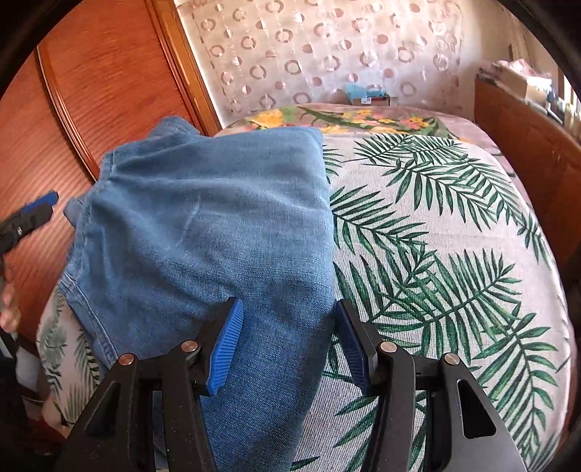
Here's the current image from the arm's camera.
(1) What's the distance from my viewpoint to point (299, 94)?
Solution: It's about 1.510 m away.
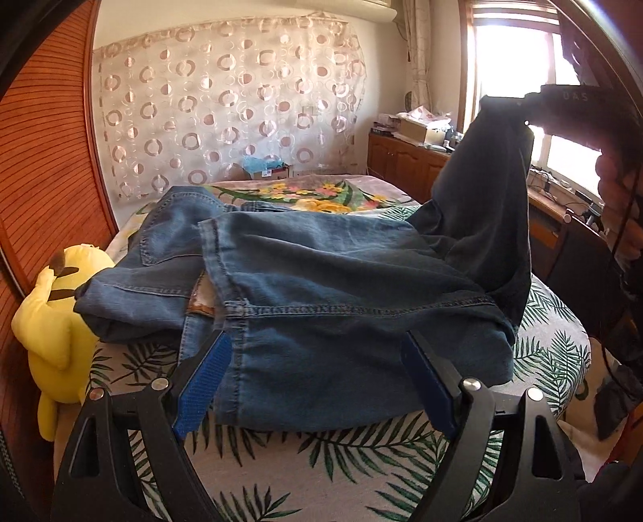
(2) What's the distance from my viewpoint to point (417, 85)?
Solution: It's about 1.459 m away.
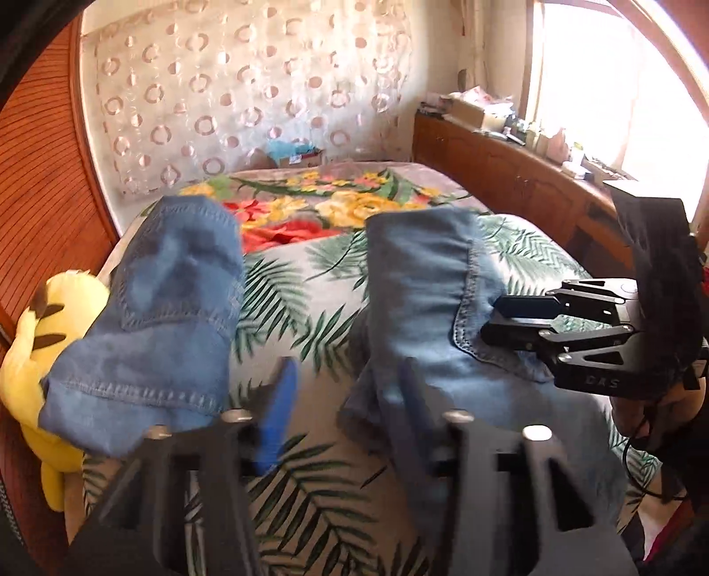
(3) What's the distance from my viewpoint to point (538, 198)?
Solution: It's about 1.049 m away.
